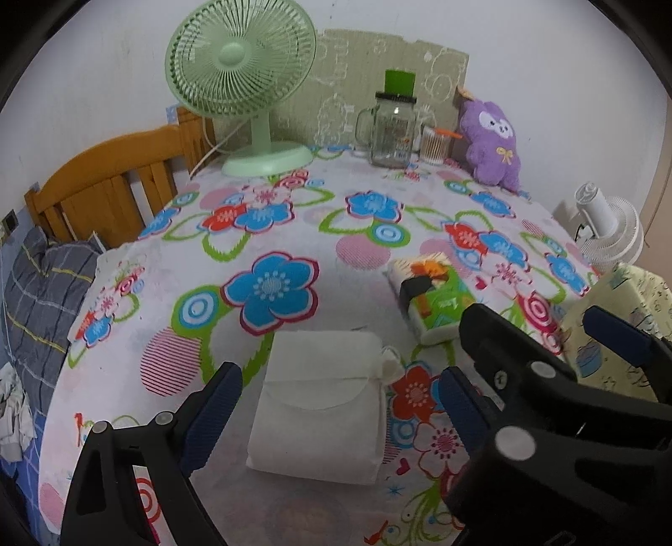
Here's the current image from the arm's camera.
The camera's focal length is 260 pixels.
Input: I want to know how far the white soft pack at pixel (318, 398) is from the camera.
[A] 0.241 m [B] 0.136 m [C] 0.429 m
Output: [B] 0.136 m
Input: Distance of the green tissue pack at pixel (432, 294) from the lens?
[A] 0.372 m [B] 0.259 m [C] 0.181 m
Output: [C] 0.181 m
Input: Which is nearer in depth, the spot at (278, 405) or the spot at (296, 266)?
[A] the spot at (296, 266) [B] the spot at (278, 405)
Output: [B] the spot at (278, 405)
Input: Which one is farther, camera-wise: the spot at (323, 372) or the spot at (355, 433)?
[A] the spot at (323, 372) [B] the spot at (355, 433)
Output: [A] the spot at (323, 372)
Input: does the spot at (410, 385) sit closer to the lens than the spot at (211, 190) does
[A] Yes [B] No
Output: [A] Yes
